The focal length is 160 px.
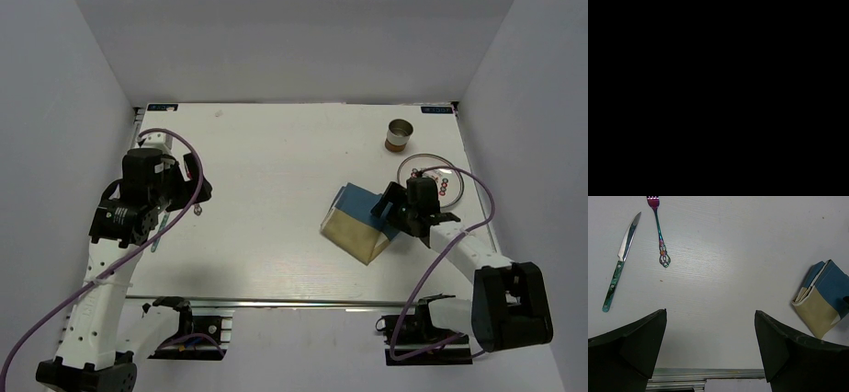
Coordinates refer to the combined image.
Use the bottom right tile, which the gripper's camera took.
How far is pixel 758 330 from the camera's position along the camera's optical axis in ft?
0.443

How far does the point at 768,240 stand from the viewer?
448 millimetres

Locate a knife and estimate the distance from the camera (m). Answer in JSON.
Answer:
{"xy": [619, 263], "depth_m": 0.352}

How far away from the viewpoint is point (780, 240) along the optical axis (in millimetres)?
458

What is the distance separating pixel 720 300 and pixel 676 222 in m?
0.219

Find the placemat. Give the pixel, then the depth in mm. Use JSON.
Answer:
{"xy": [822, 298], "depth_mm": 471}

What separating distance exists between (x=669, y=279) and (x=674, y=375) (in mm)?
235

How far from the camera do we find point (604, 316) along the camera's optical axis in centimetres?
35.0

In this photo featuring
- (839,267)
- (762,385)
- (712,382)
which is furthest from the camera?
(839,267)

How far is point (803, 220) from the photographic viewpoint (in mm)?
476

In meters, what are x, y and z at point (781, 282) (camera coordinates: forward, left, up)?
(0.464, -0.192, 0.038)

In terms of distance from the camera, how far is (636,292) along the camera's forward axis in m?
0.365

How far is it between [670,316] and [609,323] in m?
0.132

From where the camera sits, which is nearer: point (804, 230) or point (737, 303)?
point (737, 303)

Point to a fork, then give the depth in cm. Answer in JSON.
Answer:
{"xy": [660, 237], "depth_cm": 37.5}

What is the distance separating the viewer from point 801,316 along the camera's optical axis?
0.477 metres

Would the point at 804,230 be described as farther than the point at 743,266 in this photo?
Yes

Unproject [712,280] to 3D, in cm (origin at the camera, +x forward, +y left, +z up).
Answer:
(41.0, 0.8, 3.8)

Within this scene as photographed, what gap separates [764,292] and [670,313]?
0.261 metres

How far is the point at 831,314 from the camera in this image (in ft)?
1.608
